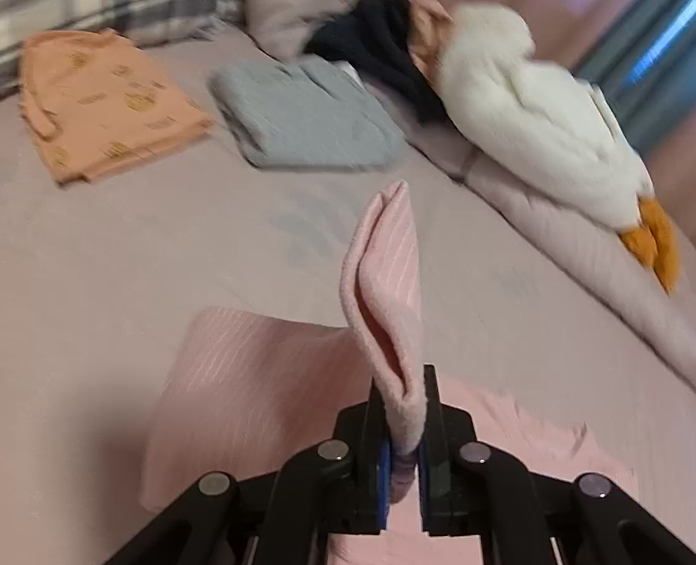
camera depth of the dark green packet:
not in this picture
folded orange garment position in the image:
(x=108, y=114)
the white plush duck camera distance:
45.7 cm
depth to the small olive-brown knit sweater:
not found
